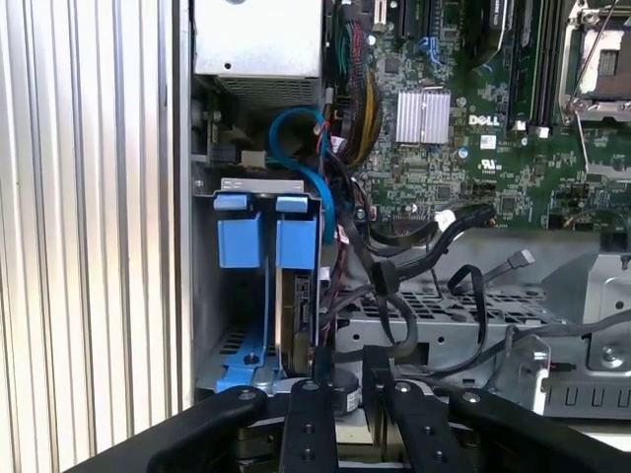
**Question:** From the camera, how far is the surface at (114, 185)?
**Answer:** 36.5 centimetres

**Question:** From the camera, how far is the disk at (299, 311)?
**Answer:** 22.2 centimetres

**Question:** From the camera, how far is the surface at (430, 192)?
**Answer:** 34.1 centimetres

**Question:** From the camera, how far is the surface at (26, 200)?
**Answer:** 36.7 centimetres

**Question:** From the camera, how far is the surface at (91, 449)?
**Answer:** 39.9 centimetres

